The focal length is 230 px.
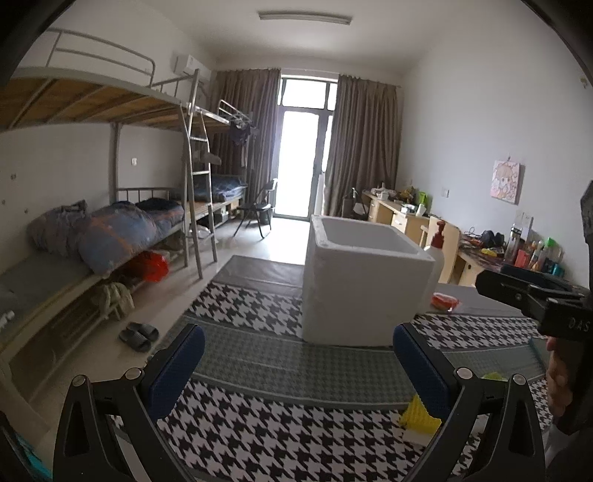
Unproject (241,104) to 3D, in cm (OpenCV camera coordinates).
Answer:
(-95.7, -260.6, 314.7)

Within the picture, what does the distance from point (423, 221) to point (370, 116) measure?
2501 mm

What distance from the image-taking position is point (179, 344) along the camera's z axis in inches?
3.21

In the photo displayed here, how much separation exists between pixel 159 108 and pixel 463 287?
223.4 centimetres

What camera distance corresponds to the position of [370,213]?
2.923 m

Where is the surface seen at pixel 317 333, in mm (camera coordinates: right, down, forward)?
(29, 110, 323)

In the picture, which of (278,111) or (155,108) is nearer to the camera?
(155,108)

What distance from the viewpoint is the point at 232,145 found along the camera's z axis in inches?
134.50

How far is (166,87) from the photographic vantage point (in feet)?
6.423

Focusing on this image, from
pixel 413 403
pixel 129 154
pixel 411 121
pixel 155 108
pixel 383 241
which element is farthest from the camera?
pixel 411 121

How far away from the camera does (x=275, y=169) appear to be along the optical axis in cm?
365.6

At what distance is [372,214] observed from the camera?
2819 mm

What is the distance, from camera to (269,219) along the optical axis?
336.2 cm

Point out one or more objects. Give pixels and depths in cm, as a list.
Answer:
- houndstooth cloth [259,438]: 18.3 cm
- yellow ribbed sponge [419,413]: 19.6 cm
- white foam box [365,282]: 28.6 cm
- orange-red packet [445,300]: 44.5 cm
- white pump bottle [437,248]: 38.9 cm

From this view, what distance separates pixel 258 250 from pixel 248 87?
2886mm

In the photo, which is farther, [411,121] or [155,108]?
[411,121]

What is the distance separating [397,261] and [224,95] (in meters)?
4.245

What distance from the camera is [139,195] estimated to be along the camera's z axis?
1.775 m
